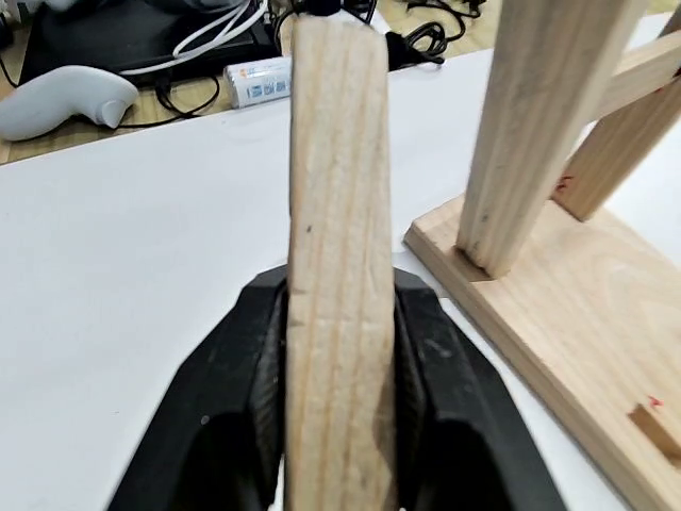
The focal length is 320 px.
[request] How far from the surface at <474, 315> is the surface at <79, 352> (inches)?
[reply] Roughly 10.2 inches in a straight line.
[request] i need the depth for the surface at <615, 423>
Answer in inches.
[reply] 6.9 inches.
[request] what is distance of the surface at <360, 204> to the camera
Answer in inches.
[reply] 2.9 inches, roughly.
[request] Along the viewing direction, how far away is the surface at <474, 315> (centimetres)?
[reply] Looks like 21.6 centimetres.
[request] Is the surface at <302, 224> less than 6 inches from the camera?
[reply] Yes.
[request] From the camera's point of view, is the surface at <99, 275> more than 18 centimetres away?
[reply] Yes.
